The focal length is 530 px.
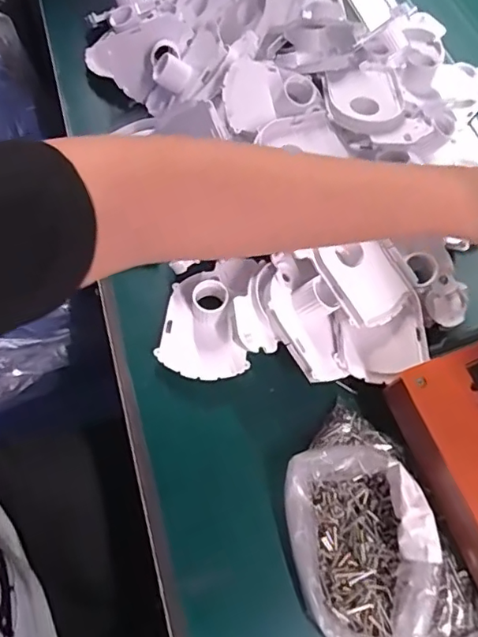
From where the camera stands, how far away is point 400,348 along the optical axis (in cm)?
39.7

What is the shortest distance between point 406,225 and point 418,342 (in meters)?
0.13

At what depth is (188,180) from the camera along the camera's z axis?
0.888 ft

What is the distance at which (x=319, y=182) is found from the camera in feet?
0.94

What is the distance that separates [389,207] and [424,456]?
0.17m

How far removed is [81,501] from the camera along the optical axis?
0.51 m

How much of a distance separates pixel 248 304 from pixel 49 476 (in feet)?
0.86

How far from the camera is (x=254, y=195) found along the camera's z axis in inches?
11.21

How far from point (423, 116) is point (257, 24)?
0.17m

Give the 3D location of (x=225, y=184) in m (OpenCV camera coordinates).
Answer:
(-0.007, -0.075, 0.278)

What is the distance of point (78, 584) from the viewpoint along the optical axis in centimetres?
49.2

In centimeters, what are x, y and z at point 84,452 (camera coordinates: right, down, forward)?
(-14.6, 11.8, 52.2)

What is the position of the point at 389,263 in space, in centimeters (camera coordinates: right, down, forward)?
(11.3, -4.6, 39.9)

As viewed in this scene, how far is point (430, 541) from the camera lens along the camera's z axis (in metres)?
0.35

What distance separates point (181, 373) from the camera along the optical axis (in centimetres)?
40.2

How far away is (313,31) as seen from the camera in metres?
0.43

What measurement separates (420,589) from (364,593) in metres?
0.04
